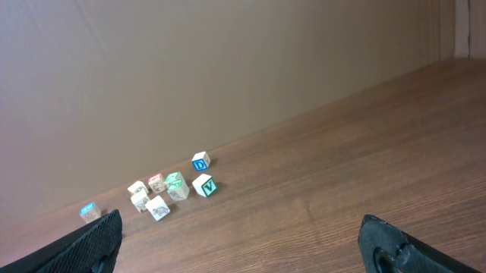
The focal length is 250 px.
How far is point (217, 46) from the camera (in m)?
0.54
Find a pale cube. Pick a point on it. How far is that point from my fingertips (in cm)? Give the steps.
Where the fingertips would meet: pixel (240, 226), depth ≈ 9.5 cm
Pale cube: pixel (156, 205), depth ≈ 44.9 cm
Ahead = object depth - fingertip depth = 44.9 - 9.5 = 35.4 cm
Right of the fingertips ≈ -15.4 cm
Down from the fingertips ≈ 9.2 cm
Total distance = sqrt(ahead^2 + right^2 + down^2) = sqrt(35.4^2 + (-15.4)^2 + 9.2^2) = 39.7 cm
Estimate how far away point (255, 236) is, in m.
0.33
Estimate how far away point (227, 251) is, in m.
0.33
